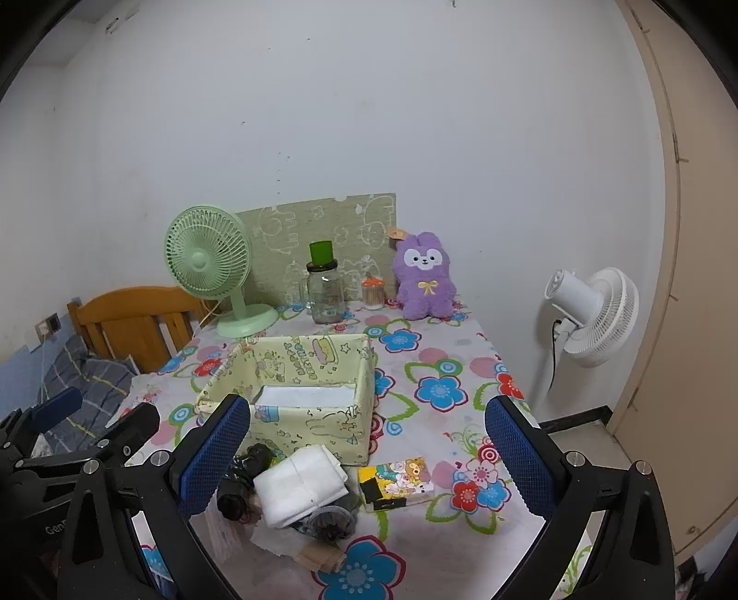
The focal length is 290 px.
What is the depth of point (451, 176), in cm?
64.3
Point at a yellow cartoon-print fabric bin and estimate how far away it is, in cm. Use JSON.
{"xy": [311, 361], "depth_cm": 41.2}
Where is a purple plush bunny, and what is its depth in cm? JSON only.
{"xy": [426, 290], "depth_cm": 62.1}
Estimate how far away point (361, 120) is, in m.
0.590
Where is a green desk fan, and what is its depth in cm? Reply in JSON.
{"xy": [206, 242], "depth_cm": 49.9}
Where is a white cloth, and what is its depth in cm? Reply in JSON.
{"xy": [308, 480], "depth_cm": 23.2}
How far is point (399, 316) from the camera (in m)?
0.663
